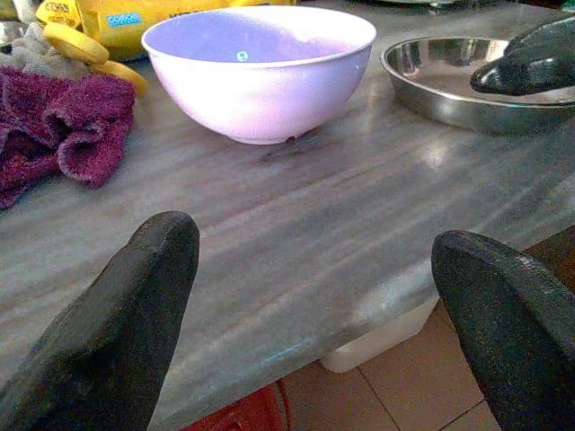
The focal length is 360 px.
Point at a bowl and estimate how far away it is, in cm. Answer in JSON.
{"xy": [256, 67], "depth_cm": 16.6}
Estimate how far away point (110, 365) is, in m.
0.056
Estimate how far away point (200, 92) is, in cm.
18.3
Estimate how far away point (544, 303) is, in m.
0.063
